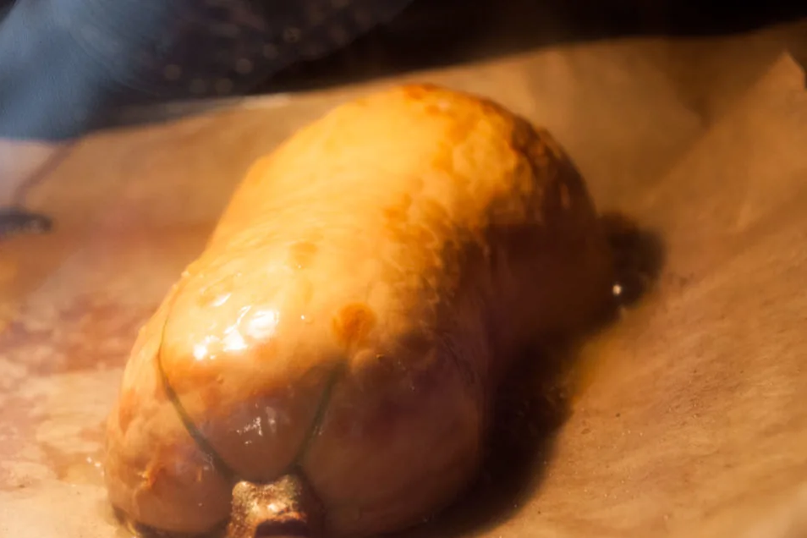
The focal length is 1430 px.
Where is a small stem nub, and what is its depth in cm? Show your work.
Pixel: (274, 511)
Edge pixels: (232, 516), (320, 507)
Size in pixels = √((320 − 232)² + (516 − 507)²) = 88 px
True size ≈ 2.2 cm
Depth = focal length × true size / size in pixels = 1430 × 2.2 / 88 = 35.8 cm
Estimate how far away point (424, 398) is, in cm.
36.4
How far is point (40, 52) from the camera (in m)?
0.488
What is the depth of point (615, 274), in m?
0.483
